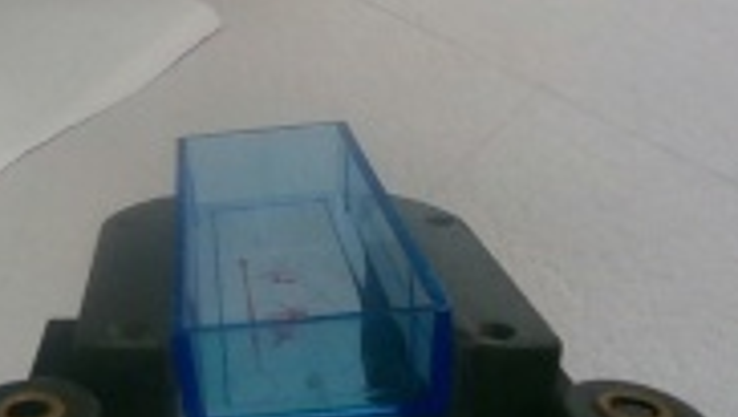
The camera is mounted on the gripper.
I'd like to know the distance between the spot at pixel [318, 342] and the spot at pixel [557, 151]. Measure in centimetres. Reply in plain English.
The distance separating the spot at pixel [318, 342] and the spot at pixel [557, 151] is roughly 17.4 centimeters.
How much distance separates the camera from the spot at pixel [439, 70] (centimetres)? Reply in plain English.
Seen from the camera, the spot at pixel [439, 70] lies at a depth of 26.4 centimeters.
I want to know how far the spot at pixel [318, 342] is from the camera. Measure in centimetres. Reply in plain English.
The z-distance from the camera to the spot at pixel [318, 342] is 8.2 centimeters.
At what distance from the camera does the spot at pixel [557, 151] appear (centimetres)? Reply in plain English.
From where the picture was taken, the spot at pixel [557, 151] is about 24.5 centimeters away.
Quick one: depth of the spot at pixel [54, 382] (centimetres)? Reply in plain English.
From the lens, the spot at pixel [54, 382] is about 7.2 centimeters away.
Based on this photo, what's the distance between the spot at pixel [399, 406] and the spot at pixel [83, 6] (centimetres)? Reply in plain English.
From the spot at pixel [399, 406] to the spot at pixel [83, 6] it is 24.3 centimeters.
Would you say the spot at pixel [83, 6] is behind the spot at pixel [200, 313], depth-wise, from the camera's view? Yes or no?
Yes.
